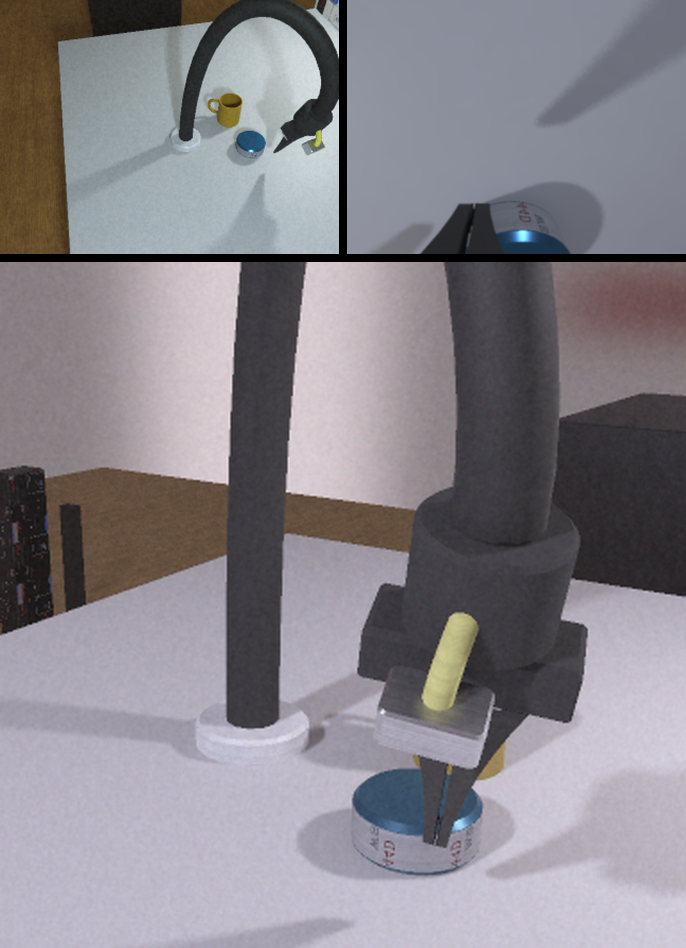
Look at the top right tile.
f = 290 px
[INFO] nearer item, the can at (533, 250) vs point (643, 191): the can at (533, 250)
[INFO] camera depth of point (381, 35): 0.140 metres
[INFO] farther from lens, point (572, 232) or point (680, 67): point (572, 232)
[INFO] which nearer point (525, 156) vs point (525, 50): point (525, 50)
